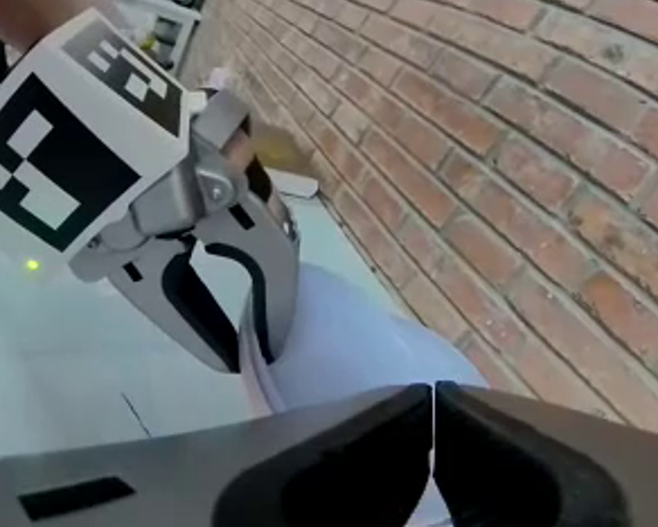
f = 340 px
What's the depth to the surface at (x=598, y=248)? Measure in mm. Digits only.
305
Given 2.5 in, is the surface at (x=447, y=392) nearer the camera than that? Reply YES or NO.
NO
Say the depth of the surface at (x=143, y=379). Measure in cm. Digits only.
30.4
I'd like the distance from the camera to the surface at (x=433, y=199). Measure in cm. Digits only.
49.0
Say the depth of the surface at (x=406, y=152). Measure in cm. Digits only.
53.0
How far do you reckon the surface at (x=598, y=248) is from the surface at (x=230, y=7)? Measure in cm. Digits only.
184.2
